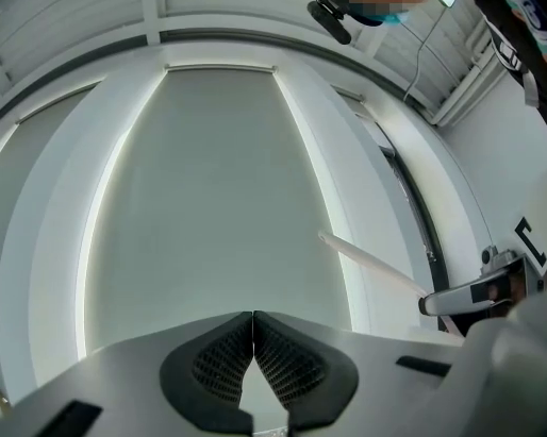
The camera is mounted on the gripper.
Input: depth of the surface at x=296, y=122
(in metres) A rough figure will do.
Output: 0.78 m from the camera.
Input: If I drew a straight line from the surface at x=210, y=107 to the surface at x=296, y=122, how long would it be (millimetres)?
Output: It's about 437 mm.
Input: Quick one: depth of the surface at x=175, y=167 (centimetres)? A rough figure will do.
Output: The camera is 49 cm from the surface at x=175, y=167.
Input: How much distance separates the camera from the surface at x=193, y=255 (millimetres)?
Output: Looks like 392 mm.
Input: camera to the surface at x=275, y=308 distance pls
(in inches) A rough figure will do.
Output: Depth: 15 in.
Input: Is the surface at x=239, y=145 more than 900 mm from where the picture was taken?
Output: No.
